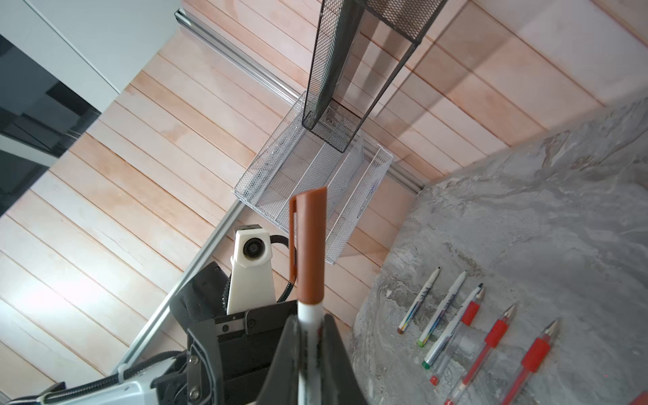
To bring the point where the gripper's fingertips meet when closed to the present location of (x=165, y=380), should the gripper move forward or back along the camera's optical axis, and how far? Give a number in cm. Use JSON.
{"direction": "forward", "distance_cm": 16.2}

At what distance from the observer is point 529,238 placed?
0.964 ft

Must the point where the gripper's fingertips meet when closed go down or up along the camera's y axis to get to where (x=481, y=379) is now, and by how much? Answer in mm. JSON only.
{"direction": "down", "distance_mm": 137}

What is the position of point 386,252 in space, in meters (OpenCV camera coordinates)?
(0.235, 0.154, 0.706)

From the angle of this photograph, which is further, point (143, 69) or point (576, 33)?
point (143, 69)

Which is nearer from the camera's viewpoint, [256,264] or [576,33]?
[256,264]

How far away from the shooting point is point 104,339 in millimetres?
581

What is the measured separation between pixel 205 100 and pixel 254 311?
0.721 meters

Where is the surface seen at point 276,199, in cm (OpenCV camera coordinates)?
(-9.8, 0.0, 64.1)

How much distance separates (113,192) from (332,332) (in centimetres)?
81.4

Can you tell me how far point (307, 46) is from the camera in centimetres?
57.7

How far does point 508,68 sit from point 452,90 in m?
0.097

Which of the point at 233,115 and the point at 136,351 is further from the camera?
the point at 233,115

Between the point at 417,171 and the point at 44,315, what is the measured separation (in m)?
1.086

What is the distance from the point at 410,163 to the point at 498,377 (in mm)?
549

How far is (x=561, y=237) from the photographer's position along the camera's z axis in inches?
10.26

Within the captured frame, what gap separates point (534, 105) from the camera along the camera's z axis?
39.4 cm

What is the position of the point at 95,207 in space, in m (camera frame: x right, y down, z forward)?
(-0.611, 0.021, 0.639)

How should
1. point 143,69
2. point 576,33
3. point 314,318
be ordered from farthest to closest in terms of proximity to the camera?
point 143,69 → point 576,33 → point 314,318

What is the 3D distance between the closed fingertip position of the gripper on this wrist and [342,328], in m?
0.630

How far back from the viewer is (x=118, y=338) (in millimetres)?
585

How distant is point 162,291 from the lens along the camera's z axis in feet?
2.025

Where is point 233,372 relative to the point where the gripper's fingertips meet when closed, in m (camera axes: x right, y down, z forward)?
(-0.063, 0.079, 0.086)

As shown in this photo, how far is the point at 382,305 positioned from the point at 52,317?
0.834 m

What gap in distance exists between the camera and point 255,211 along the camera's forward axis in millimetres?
623

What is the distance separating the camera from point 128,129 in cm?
69.1

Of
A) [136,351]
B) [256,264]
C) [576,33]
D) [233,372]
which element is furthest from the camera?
[136,351]
